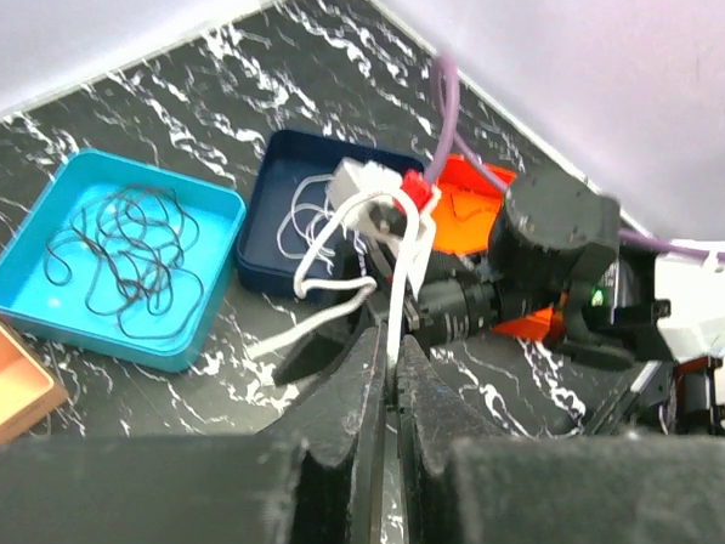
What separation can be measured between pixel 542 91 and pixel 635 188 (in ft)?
0.627

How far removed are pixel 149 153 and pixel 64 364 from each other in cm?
26.0

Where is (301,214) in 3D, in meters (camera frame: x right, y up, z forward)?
(-0.070, 0.067, 0.622)

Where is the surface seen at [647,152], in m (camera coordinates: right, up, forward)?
(0.378, 0.158, 0.668)

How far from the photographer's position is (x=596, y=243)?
28.6cm

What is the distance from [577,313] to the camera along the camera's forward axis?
33.6cm

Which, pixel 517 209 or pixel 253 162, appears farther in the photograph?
pixel 253 162

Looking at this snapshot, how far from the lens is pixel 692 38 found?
1.816ft

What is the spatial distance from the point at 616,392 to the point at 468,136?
15.15 inches

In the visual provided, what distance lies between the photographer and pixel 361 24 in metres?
0.795

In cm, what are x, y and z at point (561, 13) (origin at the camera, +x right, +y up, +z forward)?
(25.5, 33.0, 65.2)

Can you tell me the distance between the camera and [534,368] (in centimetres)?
57.9

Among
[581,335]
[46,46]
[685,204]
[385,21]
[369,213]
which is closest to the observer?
[369,213]

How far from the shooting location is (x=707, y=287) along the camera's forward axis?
0.998 feet

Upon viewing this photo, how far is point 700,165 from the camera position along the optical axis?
62.7 cm

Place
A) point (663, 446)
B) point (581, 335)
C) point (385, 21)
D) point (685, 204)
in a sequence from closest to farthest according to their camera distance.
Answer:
point (663, 446)
point (581, 335)
point (685, 204)
point (385, 21)

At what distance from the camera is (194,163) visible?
2.085ft

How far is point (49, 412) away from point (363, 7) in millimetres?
688

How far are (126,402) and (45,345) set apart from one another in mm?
97

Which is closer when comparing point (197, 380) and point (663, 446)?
point (663, 446)

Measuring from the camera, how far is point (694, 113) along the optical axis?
23.52 inches

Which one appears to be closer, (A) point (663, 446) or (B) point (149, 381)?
(A) point (663, 446)

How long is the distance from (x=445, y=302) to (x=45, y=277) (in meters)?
0.423
